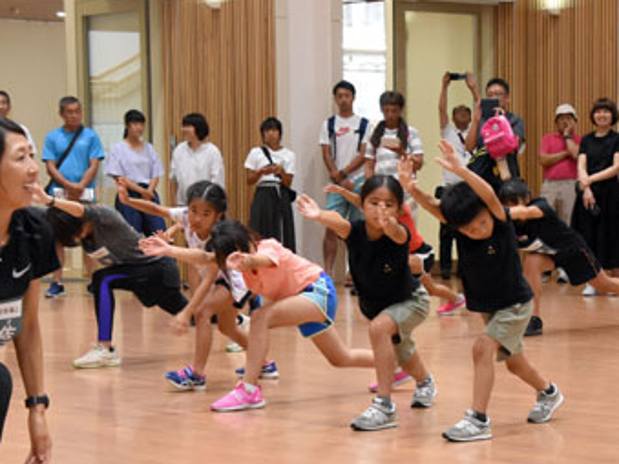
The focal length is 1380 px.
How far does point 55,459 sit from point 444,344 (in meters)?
3.65

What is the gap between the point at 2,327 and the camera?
395 centimetres

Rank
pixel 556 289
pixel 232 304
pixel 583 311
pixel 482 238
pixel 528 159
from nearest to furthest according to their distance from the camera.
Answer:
1. pixel 482 238
2. pixel 232 304
3. pixel 583 311
4. pixel 556 289
5. pixel 528 159

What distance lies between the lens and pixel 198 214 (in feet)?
23.0

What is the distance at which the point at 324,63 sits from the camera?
13.3 metres

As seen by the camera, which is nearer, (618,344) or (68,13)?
(618,344)

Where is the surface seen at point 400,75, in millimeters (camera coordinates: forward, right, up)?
(14748, 975, 1664)

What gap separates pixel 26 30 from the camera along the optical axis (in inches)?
744

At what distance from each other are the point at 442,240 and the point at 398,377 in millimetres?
6308

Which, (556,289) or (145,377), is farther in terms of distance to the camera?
(556,289)

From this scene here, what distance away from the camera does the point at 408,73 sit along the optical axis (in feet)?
48.6

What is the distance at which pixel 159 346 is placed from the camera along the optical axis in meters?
8.96

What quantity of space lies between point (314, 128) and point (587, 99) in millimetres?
2991

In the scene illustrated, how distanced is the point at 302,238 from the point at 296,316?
22.9 ft

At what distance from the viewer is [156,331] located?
9.66m

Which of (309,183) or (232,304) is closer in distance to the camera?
(232,304)

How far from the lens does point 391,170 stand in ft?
39.7

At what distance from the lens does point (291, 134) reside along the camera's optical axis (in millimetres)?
13208

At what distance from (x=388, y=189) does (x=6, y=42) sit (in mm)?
13573

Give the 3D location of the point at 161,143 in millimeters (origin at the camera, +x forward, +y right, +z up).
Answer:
(14217, -1505, 901)

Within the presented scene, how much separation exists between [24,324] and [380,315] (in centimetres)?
251

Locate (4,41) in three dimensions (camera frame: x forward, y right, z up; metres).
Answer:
(18.68, -4.04, 2.53)

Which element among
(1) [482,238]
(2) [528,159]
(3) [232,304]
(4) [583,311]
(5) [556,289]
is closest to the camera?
(1) [482,238]
